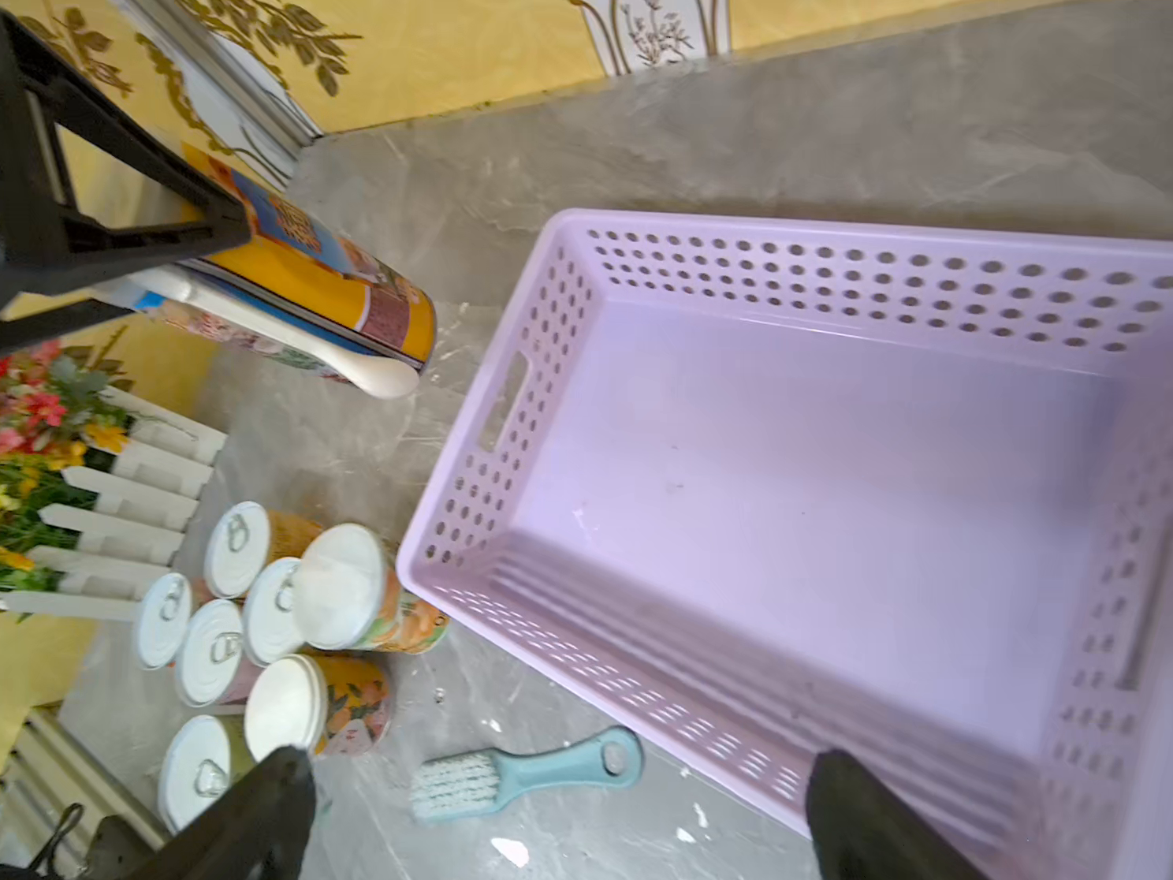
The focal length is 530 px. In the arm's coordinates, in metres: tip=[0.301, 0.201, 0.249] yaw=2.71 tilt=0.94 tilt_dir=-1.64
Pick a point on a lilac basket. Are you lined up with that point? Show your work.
Lilac basket: at (846, 482)
Where the gripper would land, going straight down: (730, 735)
Error right in the picture ≈ 0.076 m
Error up in the picture ≈ 0.126 m
Picture right, in the arm's axes = (cos(yaw), sin(yaw)) = (cos(2.71), sin(2.71)) = (-0.908, 0.418)
Picture up, in the arm's axes = (-sin(yaw), cos(yaw)) = (-0.418, -0.908)
Move = error right · picture right + error up · picture up = 0.076 · (-0.908, 0.418) + 0.126 · (-0.418, -0.908) = (-0.122, -0.083) m
New position = tip + move = (0.301, 0.201) + (-0.122, -0.083) = (0.179, 0.118) m
Distance to move = √((-0.122)² + (-0.083)²) = 0.148 m
Lined up (within 0.02 m)? 0.148 ≥ 0.02, so no
